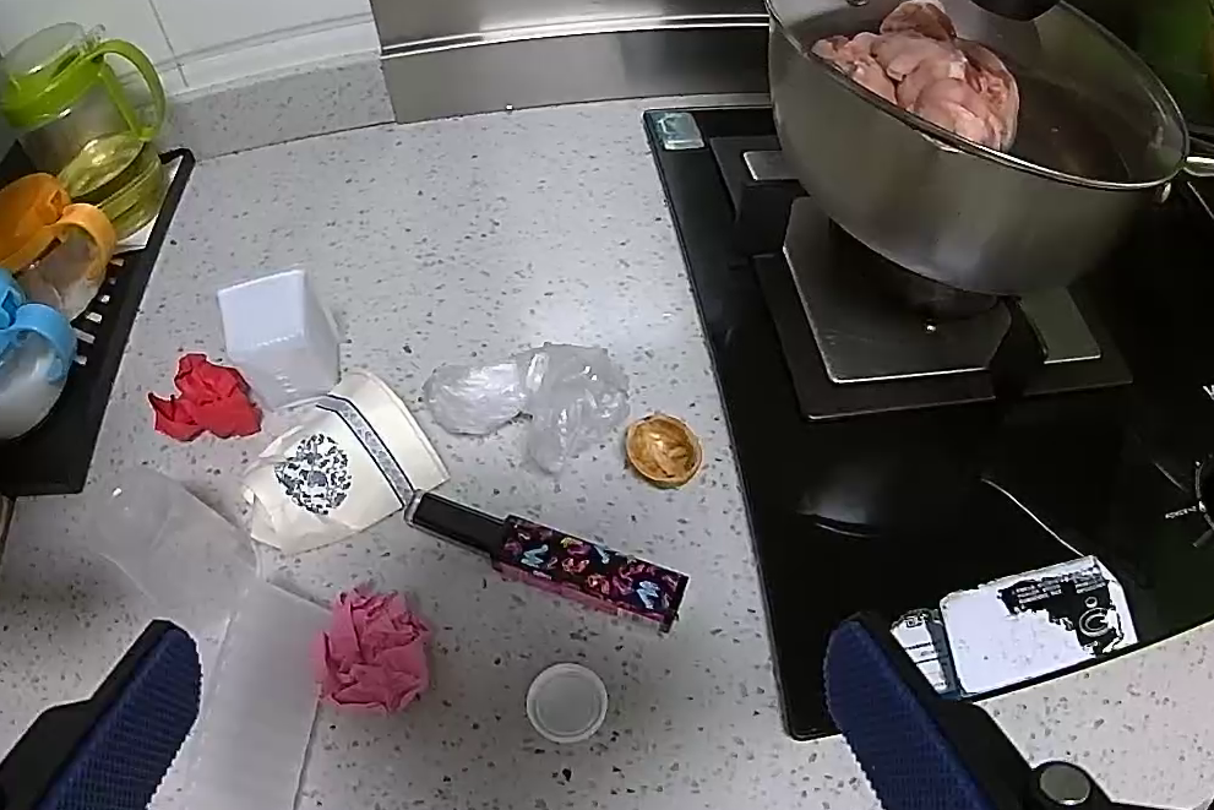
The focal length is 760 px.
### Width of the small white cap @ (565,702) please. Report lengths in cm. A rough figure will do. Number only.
3

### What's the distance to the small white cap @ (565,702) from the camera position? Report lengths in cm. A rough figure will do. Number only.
29

